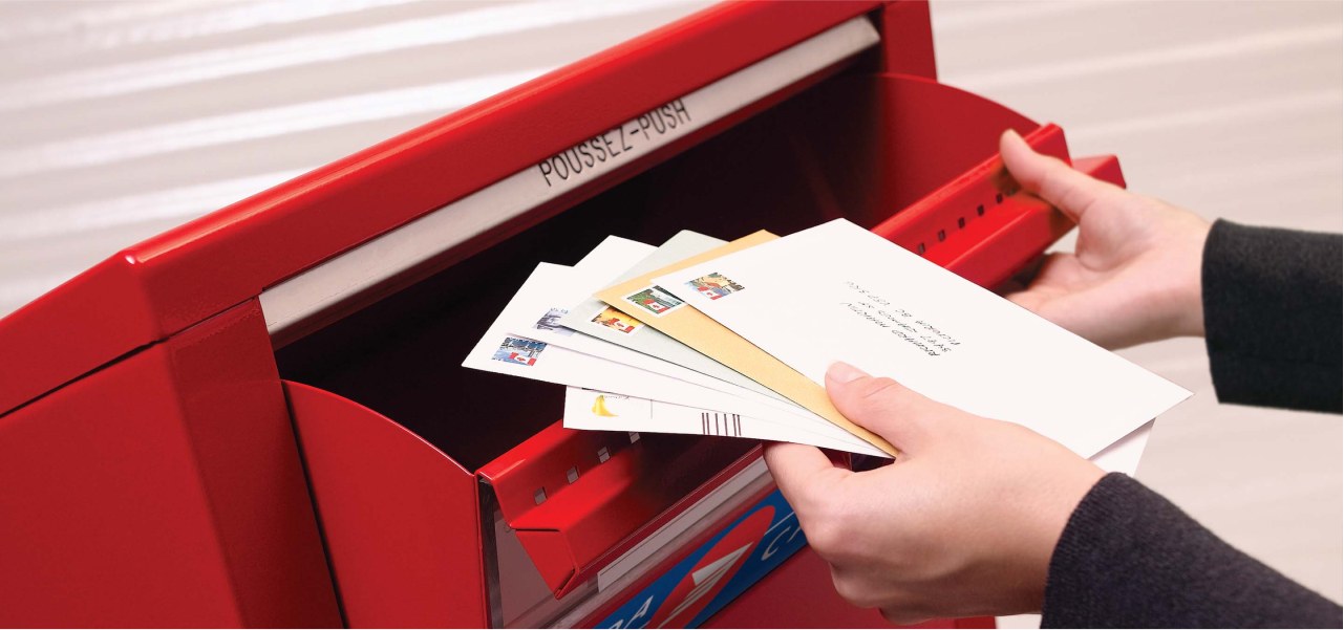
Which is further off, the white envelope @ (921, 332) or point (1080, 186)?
Point (1080, 186)

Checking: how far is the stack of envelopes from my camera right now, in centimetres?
86.5 centimeters

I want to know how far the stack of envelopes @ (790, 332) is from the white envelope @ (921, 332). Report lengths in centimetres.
6.9 centimeters

